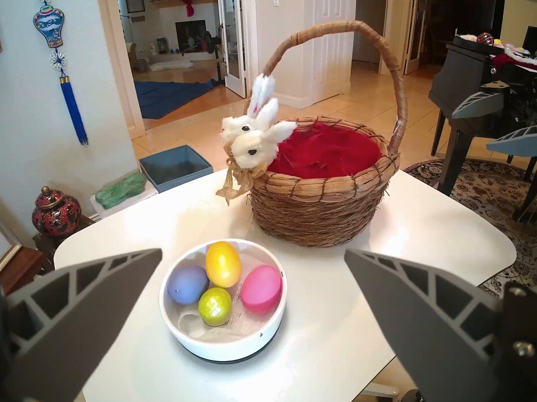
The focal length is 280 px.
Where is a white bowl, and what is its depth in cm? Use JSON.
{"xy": [233, 350], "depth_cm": 24.5}
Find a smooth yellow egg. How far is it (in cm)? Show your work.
Pixel: (223, 265)
Endpoints: (223, 241), (223, 287)
Size in pixels = 287 - 241 = 46 px
Actual size ≈ 5.2 cm
Depth = focal length · actual size / size in pixels = 280 · 5.2 / 46 = 31.7 cm
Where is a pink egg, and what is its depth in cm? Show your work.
Pixel: (261, 287)
Endpoints: (253, 312), (270, 265)
Size in pixels = √((270 - 253)² + (312 - 265)²) = 50 px
Actual size ≈ 5.1 cm
Depth = focal length · actual size / size in pixels = 280 · 5.1 / 50 = 28.6 cm
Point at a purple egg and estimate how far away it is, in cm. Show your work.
Pixel: (187, 283)
Endpoints: (167, 284), (208, 284)
Size in pixels = 208 - 167 = 41 px
Actual size ≈ 4.4 cm
Depth = focal length · actual size / size in pixels = 280 · 4.4 / 41 = 30.0 cm
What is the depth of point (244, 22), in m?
3.270
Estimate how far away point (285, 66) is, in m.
3.225
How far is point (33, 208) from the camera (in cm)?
122.4
